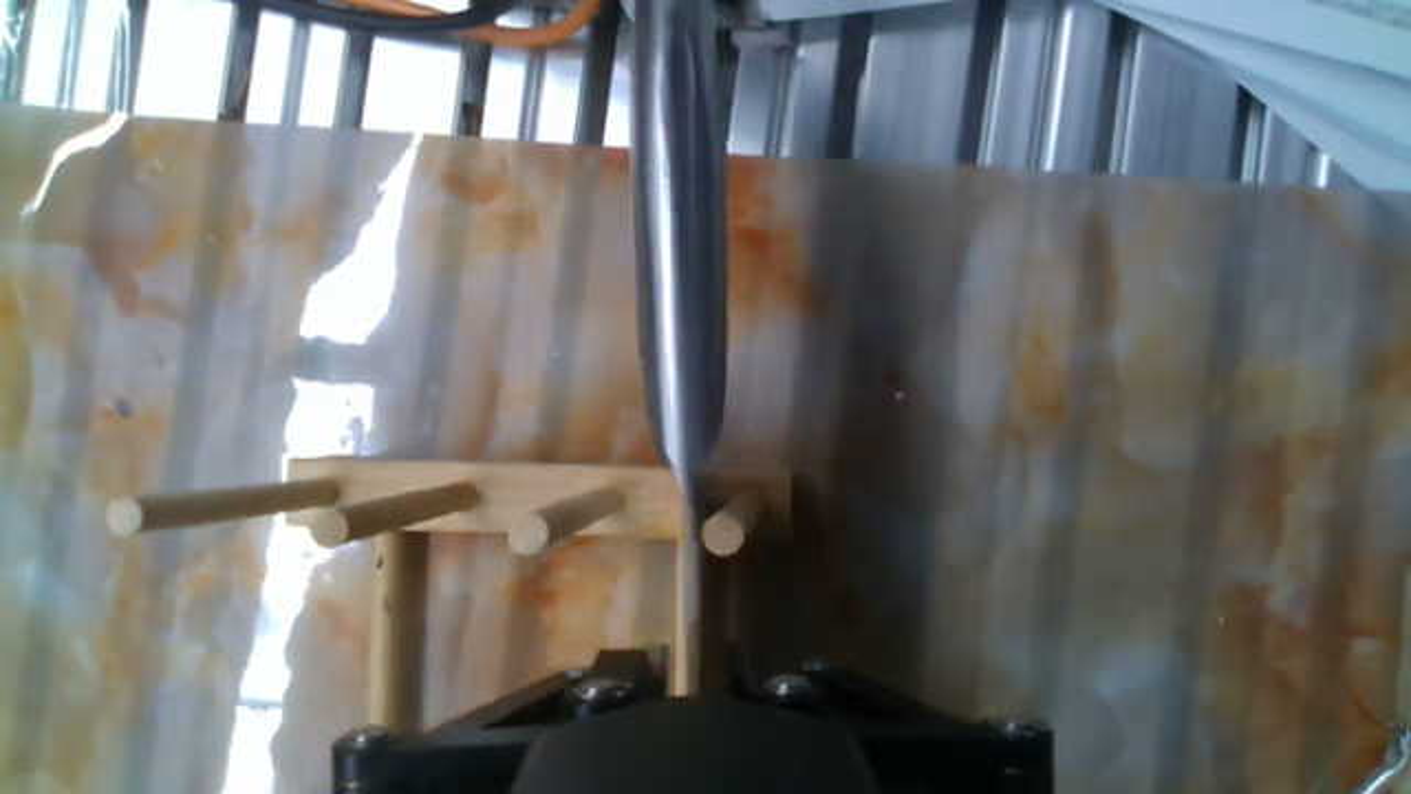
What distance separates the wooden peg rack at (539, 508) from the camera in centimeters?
About 29.9 cm
